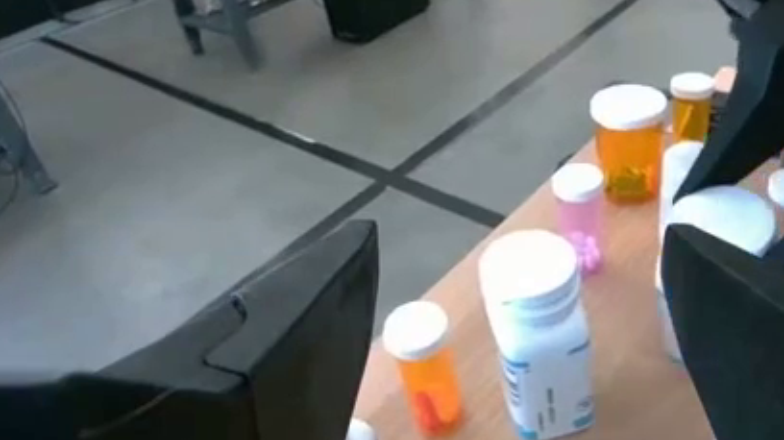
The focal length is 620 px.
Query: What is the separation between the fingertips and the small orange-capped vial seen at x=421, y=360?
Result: approx. 16.2cm
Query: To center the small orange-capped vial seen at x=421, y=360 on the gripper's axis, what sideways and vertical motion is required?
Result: left by 3.3cm / down by 11.3cm
